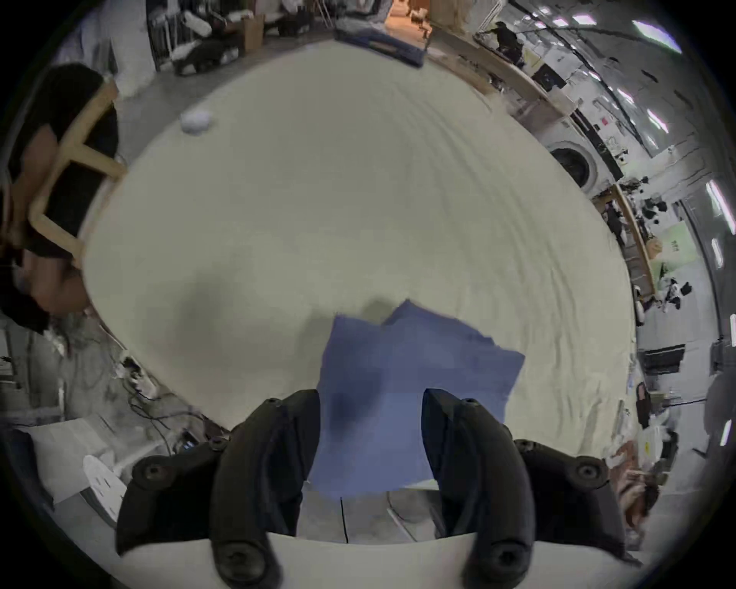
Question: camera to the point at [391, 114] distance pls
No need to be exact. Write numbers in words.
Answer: Three hundred four millimetres.

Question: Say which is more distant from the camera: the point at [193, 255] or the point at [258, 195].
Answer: The point at [258, 195].

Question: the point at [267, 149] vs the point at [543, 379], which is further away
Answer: The point at [543, 379].

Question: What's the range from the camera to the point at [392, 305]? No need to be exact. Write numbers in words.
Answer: Two hundred thirty-one millimetres.

